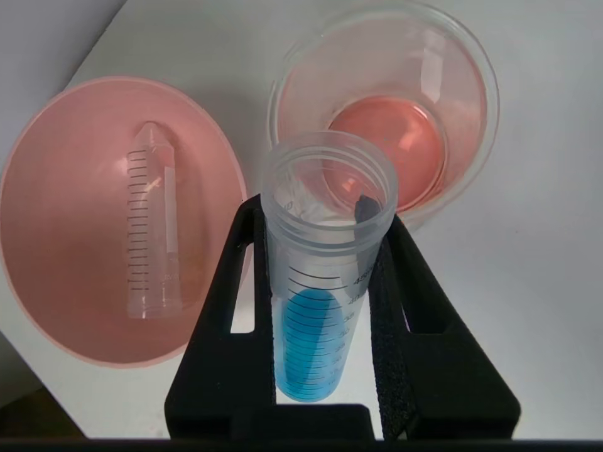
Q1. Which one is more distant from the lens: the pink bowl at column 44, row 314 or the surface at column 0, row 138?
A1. surface at column 0, row 138

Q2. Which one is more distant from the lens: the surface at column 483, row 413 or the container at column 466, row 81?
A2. container at column 466, row 81

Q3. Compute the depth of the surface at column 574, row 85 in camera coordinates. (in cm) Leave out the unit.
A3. 23.0

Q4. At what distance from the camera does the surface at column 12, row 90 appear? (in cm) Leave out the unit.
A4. 25.9

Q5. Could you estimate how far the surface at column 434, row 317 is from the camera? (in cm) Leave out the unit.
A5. 8.4

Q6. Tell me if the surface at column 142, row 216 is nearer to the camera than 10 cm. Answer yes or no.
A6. No.

